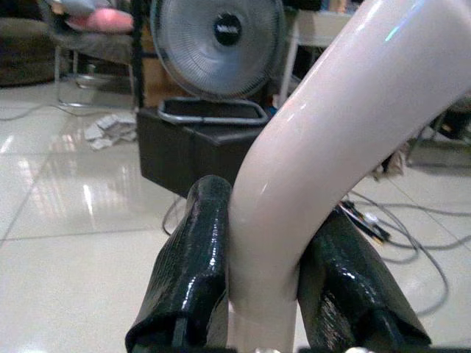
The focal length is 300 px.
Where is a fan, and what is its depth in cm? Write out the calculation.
Pixel: (218, 47)
Edges: (161, 62), (278, 62)
Size in pixels = 278 - 161 = 117 px
Real size ≈ 39.2 cm
Distance = focal length * real size / size in pixels = 300 * 39.2 / 117 = 100.5 cm
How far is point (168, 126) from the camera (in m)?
1.00
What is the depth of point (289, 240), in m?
0.07
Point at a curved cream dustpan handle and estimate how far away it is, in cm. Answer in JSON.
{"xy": [298, 154], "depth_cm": 6.0}
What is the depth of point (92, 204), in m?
1.04
